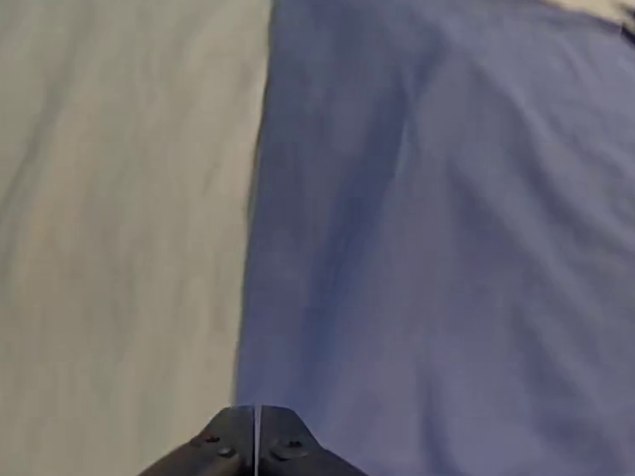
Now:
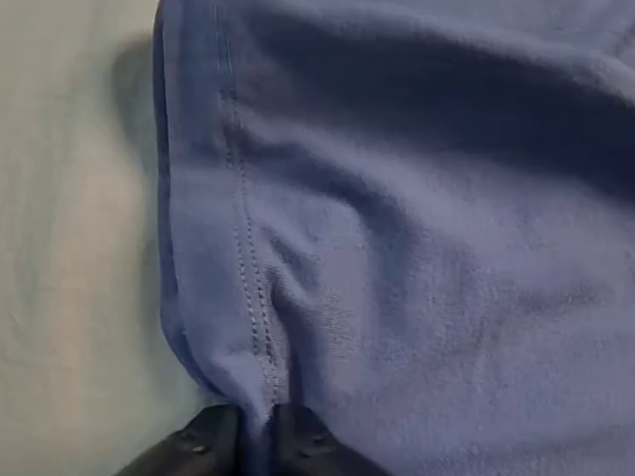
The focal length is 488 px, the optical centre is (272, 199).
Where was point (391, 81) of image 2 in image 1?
[325, 303]
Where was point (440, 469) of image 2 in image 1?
out of view
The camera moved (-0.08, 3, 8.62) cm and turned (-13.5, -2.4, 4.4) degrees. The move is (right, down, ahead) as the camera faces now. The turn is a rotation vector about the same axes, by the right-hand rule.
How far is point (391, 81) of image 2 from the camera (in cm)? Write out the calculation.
Match in image 1: (325, 303)
Lens distortion: small
Corrected for the turn = (325, 303) rotated by (13.5, 2.4, -4.4) degrees = (348, 182)
Parallax in y = 182 − 81 = 101 px
Pixels from centre = 182 − 199 = -17 px
Depth = (focal length × move down − pixels from centre × move ahead) ÷ parallax = (488 × 3 − (-17) × 8.62) ÷ 101 = (1464 − (-146.54)) ÷ 101 = 1610.54 ÷ 101 = 15.9 cm
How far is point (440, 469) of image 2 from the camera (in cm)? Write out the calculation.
Match in image 1: out of view, so can't triangulate
Depth ≈ 13.2 cm
